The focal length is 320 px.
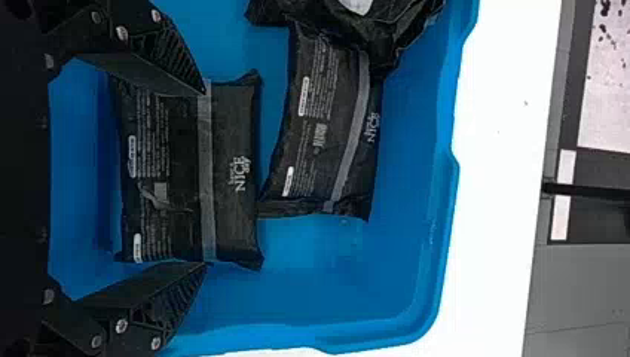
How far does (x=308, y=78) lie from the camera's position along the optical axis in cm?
20.7

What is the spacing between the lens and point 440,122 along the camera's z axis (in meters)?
0.206

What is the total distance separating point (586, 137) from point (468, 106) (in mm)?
1589

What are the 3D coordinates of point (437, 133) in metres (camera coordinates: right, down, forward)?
(0.075, -0.028, 0.205)

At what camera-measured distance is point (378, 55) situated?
0.711 ft

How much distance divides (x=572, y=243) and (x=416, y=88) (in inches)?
67.71

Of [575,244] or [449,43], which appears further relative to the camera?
[575,244]

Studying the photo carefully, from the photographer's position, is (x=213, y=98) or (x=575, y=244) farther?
(x=575, y=244)

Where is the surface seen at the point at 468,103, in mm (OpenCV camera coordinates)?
(138, -69, 299)

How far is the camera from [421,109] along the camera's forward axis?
0.217 metres

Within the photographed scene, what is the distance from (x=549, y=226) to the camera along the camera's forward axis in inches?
56.66

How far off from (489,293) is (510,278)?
1.18 inches

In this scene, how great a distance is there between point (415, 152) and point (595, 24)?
1791 millimetres

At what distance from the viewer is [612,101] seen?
4.926 ft

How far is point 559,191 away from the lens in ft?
4.278

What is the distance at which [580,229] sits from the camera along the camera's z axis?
150.4 cm

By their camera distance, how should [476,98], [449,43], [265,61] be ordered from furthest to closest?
[476,98], [265,61], [449,43]

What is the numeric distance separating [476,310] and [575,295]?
5.375ft

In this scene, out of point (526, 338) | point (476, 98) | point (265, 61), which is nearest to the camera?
point (265, 61)

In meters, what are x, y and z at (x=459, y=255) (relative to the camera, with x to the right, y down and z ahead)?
(0.133, 0.074, 0.306)

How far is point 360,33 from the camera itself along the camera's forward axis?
20.8cm

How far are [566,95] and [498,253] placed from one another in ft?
4.844

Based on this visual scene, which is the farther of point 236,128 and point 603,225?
point 603,225
